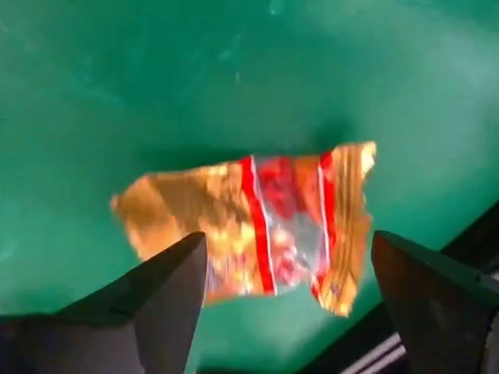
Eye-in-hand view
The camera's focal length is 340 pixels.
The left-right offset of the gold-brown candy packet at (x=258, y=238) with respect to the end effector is 1.2 centimeters to the left.
